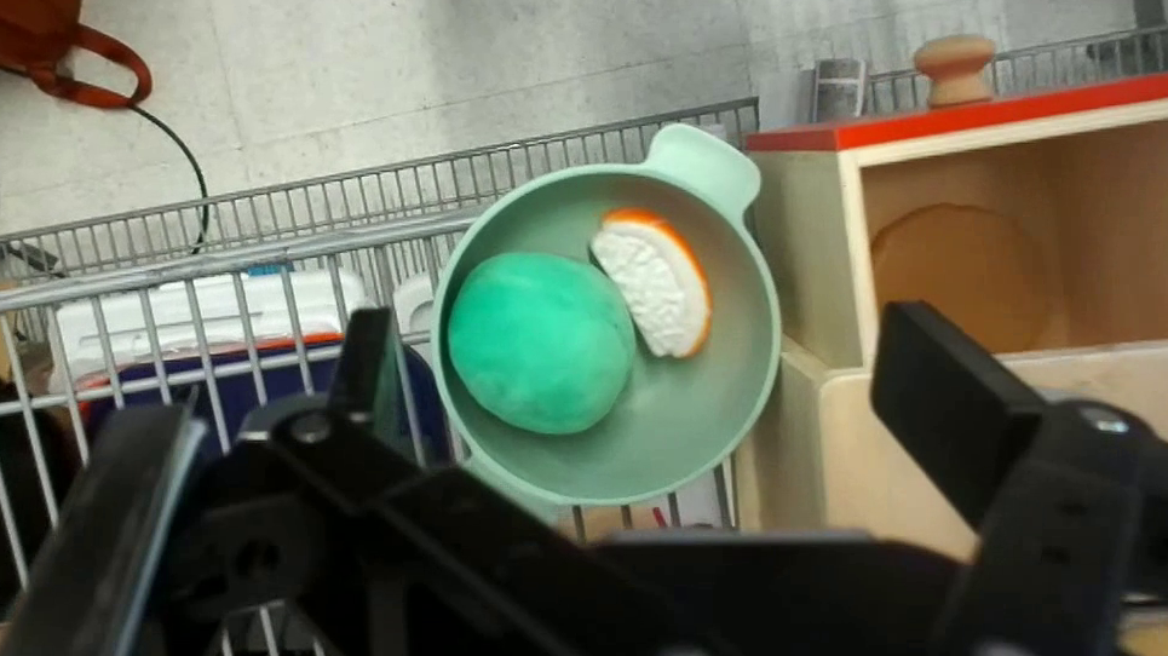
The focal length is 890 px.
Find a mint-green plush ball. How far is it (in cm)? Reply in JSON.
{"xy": [542, 343], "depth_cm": 28.7}
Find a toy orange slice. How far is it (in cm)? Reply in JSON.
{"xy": [656, 281], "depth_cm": 31.5}
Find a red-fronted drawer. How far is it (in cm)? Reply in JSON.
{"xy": [1013, 108], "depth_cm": 24.5}
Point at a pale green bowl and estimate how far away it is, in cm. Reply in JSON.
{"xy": [723, 439], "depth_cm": 30.7}
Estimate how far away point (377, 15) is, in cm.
102.9
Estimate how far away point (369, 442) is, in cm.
11.3
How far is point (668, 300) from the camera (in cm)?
31.5
